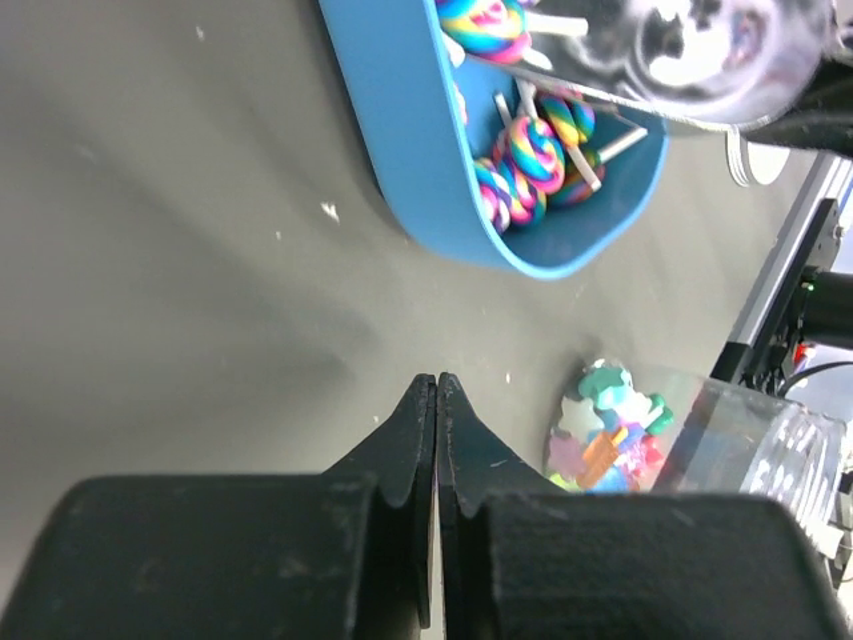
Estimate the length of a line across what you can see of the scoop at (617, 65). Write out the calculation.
Real span ~ 8.6 cm
Opposite edges: (508, 65), (817, 65)
Span in the image = 817 - 508 = 309 px
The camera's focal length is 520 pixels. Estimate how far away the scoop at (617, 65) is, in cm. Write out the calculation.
Depth = focal length * real span / span in the image = 520 * 8.6 / 309 = 14.5 cm
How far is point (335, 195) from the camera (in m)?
0.15
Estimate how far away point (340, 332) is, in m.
0.16
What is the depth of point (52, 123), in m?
0.10
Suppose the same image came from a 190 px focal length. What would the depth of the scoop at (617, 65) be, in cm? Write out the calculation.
Depth = focal length * real span / span in the image = 190 * 8.6 / 309 = 5.3 cm
